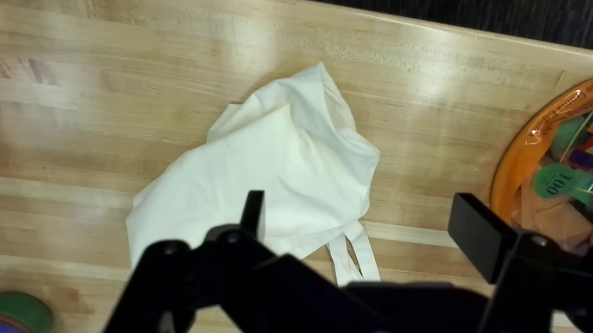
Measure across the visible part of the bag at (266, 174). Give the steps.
Actual span ≈ 22.7 cm
Edges: (161, 175), (374, 173)
Span in the image = √((374 - 161)² + (175 - 173)²) = 213 px
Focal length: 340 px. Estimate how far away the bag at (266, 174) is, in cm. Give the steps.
Depth = focal length · actual span / span in the image = 340 · 22.7 / 213 = 36.2 cm
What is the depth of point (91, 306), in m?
0.53
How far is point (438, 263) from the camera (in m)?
0.51
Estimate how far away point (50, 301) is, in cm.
52.0
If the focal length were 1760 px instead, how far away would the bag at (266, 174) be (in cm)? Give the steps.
Depth = focal length · actual span / span in the image = 1760 · 22.7 / 213 = 187.6 cm
